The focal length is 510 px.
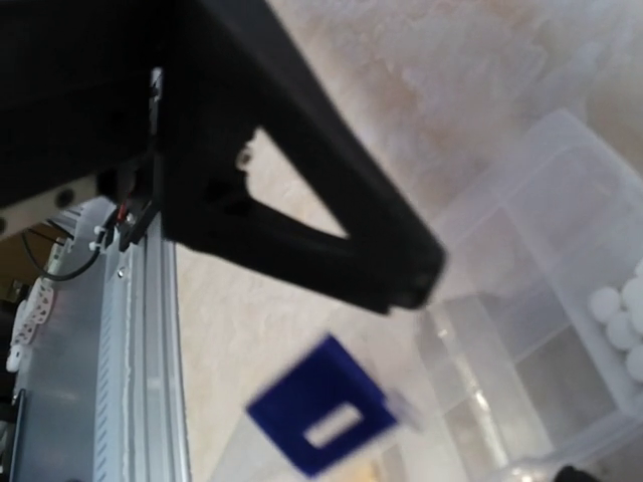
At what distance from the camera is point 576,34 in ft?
0.464

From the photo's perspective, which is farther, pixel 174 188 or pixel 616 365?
pixel 174 188

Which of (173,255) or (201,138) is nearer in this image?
(201,138)

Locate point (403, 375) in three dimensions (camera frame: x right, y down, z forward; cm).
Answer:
(2.6, 4.0, 15.1)

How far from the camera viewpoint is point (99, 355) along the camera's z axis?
1.310 feet

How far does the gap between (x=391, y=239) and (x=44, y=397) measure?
22.50 inches

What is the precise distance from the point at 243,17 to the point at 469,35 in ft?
0.376

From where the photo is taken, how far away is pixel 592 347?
0.355ft

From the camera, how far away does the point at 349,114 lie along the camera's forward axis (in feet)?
0.755

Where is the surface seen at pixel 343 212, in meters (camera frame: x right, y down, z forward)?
(0.005, -0.005, 0.094)

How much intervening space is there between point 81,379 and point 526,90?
1.376 feet

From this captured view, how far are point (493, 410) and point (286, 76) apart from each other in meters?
0.094

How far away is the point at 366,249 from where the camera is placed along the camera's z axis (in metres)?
0.094

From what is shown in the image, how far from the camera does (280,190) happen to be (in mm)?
255

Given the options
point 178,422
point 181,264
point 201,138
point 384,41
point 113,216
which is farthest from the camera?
point 113,216

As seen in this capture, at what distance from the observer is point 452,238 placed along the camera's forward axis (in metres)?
0.155

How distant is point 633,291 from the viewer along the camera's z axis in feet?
0.341

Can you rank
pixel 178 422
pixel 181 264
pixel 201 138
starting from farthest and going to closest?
pixel 181 264, pixel 178 422, pixel 201 138

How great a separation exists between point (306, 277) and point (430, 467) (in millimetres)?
67

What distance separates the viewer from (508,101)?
0.510 feet

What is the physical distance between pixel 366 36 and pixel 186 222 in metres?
0.161

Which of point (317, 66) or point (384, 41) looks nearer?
point (384, 41)

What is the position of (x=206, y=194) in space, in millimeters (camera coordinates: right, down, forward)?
(-27, -11, 123)
